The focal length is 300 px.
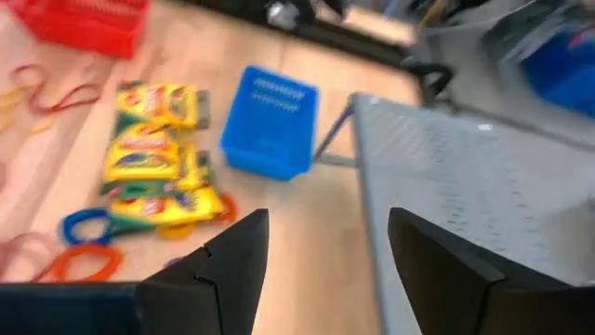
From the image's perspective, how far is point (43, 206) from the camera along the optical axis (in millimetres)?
312

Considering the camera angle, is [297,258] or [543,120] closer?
[297,258]

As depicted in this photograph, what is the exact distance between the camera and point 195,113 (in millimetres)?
424

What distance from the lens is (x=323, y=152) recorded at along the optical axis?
449mm

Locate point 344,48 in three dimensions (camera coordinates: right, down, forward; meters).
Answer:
(0.093, -0.246, 0.615)

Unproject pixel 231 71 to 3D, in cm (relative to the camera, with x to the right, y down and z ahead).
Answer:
(-11.1, -16.1, 49.5)

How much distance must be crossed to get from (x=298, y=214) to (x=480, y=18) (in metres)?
3.523

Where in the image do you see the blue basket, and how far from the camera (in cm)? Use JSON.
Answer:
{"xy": [270, 123], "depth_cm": 46.7}

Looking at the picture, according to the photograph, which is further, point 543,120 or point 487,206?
point 543,120

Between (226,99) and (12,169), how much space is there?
0.266 m

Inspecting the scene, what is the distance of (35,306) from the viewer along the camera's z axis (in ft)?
0.114

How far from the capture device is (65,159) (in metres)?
0.342

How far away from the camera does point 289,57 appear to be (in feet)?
1.838

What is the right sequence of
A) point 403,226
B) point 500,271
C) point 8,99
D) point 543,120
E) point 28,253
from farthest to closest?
point 543,120 > point 8,99 > point 28,253 > point 403,226 > point 500,271

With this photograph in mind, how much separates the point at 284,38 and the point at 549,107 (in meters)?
3.113

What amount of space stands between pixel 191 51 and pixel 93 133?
205 millimetres

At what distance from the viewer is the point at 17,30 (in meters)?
0.403

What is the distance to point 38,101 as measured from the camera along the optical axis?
1.195 feet
